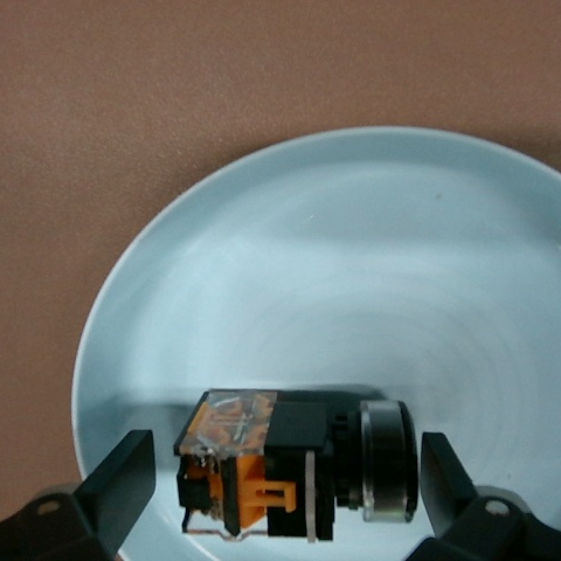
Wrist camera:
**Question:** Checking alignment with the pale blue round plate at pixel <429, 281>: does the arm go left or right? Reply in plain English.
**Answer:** With the gripper as reference, the pale blue round plate at pixel <429, 281> sits to the right.

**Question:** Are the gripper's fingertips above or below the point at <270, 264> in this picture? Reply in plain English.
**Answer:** In the picture, the gripper's fingertips are below the point at <270, 264>.

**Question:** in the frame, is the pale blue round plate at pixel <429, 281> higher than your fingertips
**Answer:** Yes.

